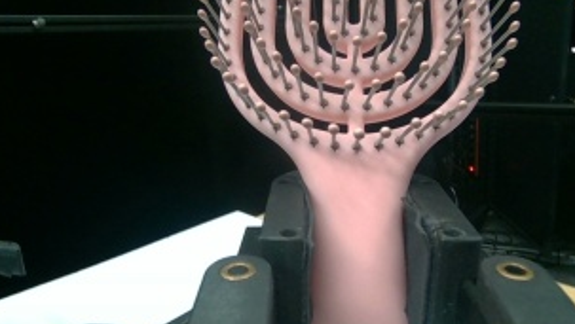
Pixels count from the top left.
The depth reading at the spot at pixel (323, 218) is 89 mm.
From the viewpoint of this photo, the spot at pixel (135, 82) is 1068 mm away.
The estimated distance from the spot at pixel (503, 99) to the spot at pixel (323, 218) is 1784 mm.
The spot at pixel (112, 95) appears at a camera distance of 1037 mm.
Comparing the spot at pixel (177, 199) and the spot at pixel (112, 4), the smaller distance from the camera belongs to the spot at pixel (112, 4).
